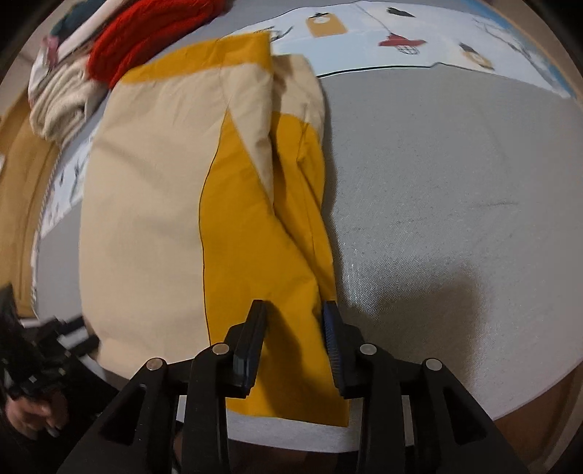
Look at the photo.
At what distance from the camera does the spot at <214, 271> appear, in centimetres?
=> The camera is 13.1 centimetres from the spot at <214, 271>.
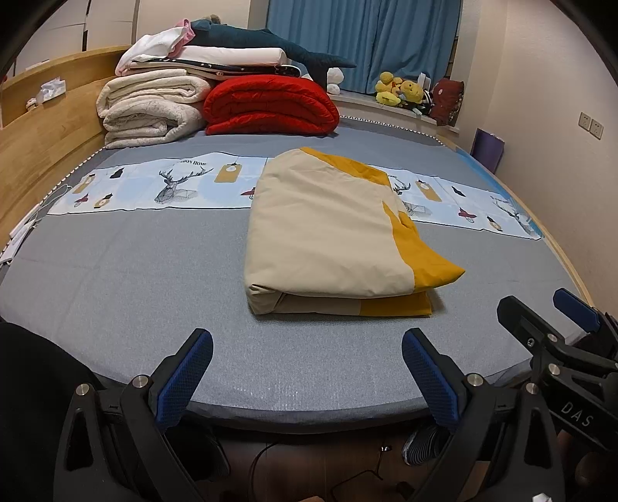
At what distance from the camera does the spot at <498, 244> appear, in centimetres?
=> The camera is 51.5 centimetres from the spot at <498, 244>.
